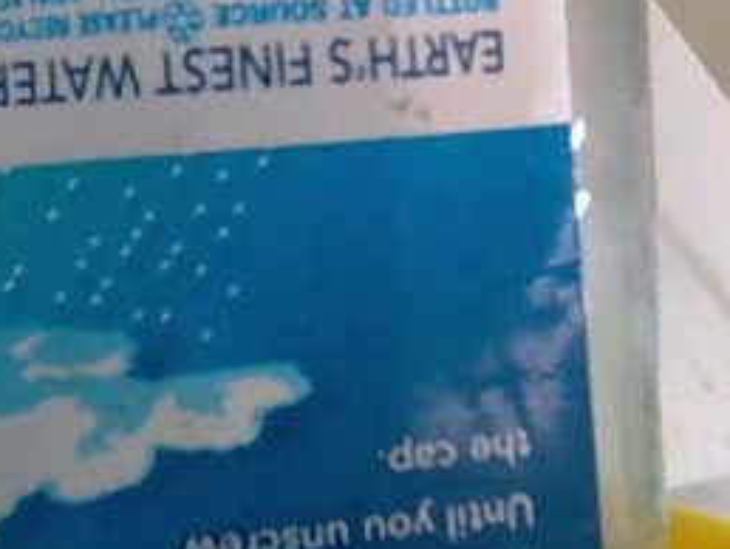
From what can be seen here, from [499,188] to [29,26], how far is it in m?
0.025

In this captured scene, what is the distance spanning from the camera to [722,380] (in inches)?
19.19

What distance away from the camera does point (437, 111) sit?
0.055m

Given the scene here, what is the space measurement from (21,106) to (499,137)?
2.4 cm

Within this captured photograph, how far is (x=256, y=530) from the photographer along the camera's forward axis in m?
0.055

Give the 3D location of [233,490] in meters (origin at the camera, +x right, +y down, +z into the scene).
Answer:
(-0.006, 0.010, 0.055)

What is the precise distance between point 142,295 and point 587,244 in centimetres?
2.3

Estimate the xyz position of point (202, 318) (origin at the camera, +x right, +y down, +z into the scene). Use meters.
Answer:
(-0.008, 0.002, 0.054)

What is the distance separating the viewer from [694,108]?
0.573 m

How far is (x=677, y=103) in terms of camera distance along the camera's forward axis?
56.5 centimetres

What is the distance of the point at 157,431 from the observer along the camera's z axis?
0.054 metres

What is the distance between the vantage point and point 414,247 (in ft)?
0.182

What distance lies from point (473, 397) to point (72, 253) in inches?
0.83

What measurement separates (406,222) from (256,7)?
13mm

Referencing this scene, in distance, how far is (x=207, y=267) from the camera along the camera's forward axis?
0.176 feet

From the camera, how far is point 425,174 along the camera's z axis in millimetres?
55

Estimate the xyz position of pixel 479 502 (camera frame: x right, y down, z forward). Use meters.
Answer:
(0.006, 0.011, 0.058)
